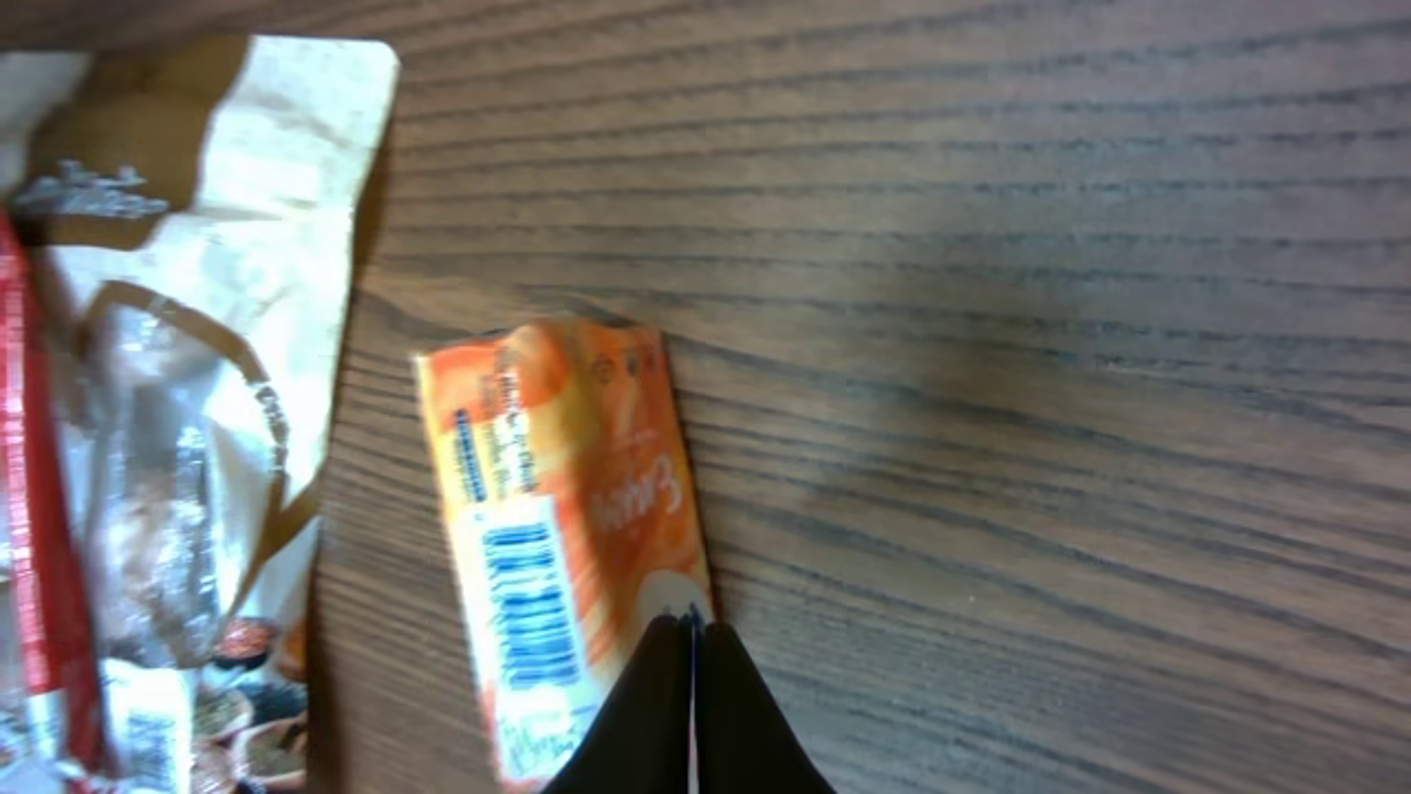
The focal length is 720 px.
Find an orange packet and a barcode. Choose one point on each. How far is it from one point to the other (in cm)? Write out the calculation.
Orange packet: at (569, 521), depth ≈ 11.4 cm
Barcode: at (536, 629), depth ≈ 11.4 cm
Gap in the image plane ≈ 1.8 cm
Depth gap = 11.4 - 11.4 = 0.0 cm
Total distance = sqrt(gap in the image plane^2 + depth gap^2) = sqrt(1.8^2 + 0.0^2) = 1.8 cm
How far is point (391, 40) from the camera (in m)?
0.173
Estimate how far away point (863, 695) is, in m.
0.146
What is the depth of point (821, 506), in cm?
14.6
